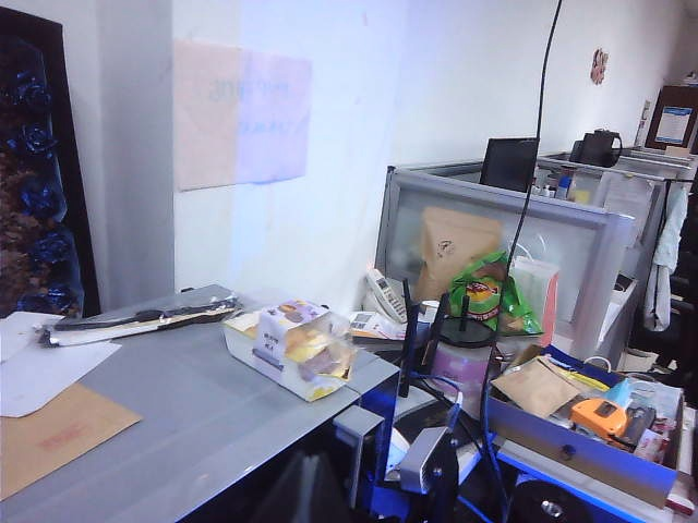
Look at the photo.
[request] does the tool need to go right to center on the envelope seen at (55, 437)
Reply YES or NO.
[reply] NO.
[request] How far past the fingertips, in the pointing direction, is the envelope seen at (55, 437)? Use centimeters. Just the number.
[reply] 20.2
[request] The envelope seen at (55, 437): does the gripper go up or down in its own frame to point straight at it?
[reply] down
